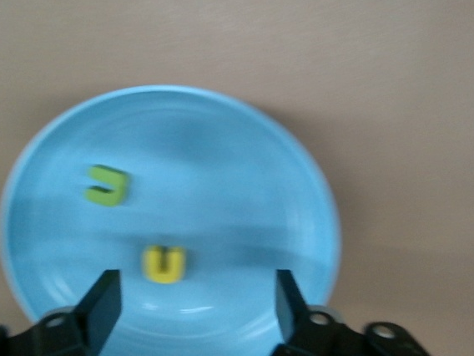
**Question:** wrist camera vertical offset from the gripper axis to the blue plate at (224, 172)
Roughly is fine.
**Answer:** 2 inches up.

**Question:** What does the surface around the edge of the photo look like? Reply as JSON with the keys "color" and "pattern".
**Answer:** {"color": "beige", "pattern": "plain"}

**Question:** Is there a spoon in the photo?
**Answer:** No, there isn't.

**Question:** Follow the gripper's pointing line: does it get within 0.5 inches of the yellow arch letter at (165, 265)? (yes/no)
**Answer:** No.

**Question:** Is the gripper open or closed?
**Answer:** It's open.

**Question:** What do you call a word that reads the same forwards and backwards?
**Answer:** A palindrome.

